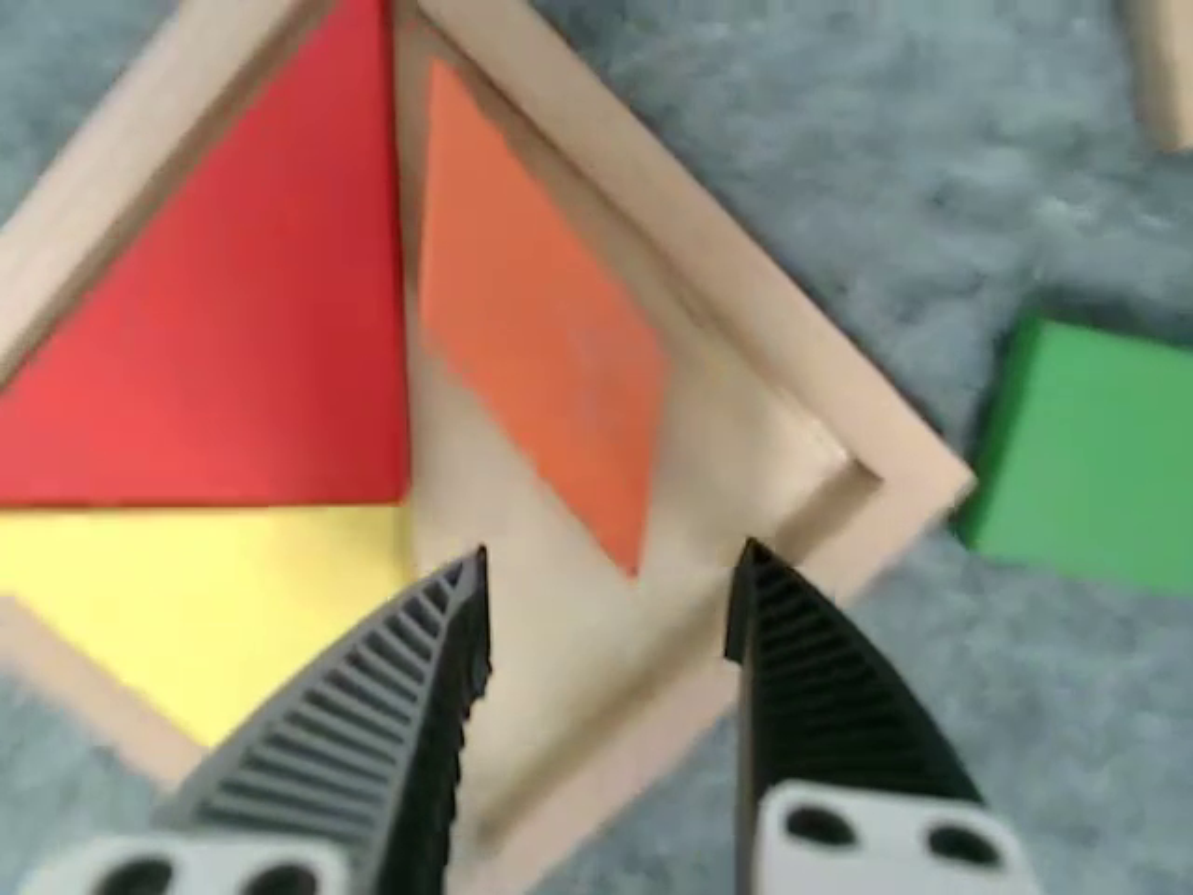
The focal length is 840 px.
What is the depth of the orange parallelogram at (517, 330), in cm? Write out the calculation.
Real size ≈ 2.5 cm
Endpoints: (460, 376), (603, 263)
Size in the image = sqrt((603 - 460)^2 + (376 - 263)^2) = 182 px
Distance = focal length * real size / size in the image = 840 * 2.5 / 182 = 11.5 cm
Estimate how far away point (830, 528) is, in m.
0.12
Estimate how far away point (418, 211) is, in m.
0.12
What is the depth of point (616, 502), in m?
0.12
